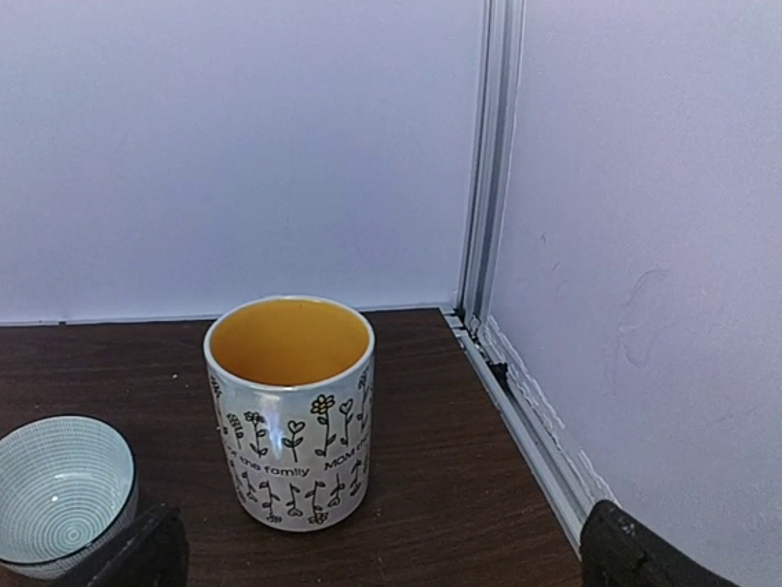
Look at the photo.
The forward distance from the fingertips along the approach axis to the flowered mug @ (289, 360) is 17.4 cm.
The lateral offset of the flowered mug from the gripper fingertips is 5.3 cm left.
